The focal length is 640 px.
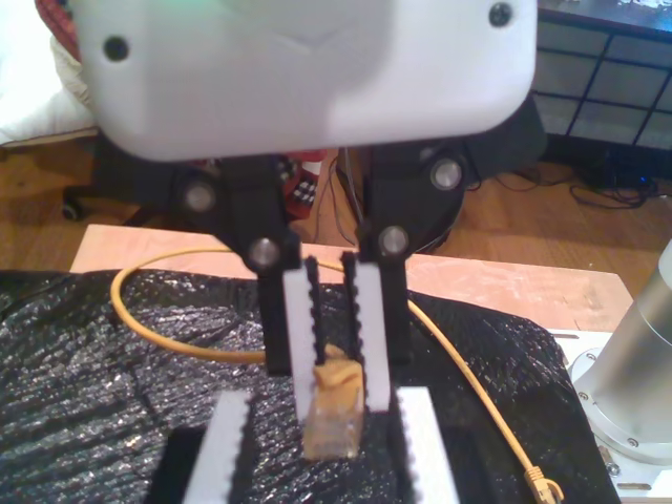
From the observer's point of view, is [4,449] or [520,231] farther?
[520,231]

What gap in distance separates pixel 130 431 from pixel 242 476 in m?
0.33

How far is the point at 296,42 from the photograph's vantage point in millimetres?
113

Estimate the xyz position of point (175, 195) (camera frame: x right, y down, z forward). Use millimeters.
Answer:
(-38, -14, 151)

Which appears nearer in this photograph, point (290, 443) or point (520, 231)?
point (290, 443)

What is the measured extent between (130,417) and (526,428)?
0.28 metres

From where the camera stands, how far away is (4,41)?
121.3 cm

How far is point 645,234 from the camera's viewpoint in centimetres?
229.3

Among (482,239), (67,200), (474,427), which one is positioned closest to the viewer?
(474,427)

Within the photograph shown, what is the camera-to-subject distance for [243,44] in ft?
0.37

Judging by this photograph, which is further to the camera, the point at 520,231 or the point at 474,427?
the point at 520,231

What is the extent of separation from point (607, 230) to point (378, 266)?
2.31 meters

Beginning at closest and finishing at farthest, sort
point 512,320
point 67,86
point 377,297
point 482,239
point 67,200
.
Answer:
point 377,297, point 512,320, point 67,86, point 67,200, point 482,239

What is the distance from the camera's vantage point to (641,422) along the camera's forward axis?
21.06 inches

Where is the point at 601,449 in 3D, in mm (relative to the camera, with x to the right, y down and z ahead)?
(219, 160, 537)

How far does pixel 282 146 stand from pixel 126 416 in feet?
1.18

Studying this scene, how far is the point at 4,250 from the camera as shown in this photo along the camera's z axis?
175.7cm

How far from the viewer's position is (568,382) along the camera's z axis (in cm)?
50.8

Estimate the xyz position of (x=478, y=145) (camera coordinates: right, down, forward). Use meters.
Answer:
(0.033, -0.026, 0.150)

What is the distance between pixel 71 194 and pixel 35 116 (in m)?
0.73

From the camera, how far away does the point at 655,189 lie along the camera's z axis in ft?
8.30

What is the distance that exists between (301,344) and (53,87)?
1.18 meters

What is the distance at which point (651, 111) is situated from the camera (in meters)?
2.37
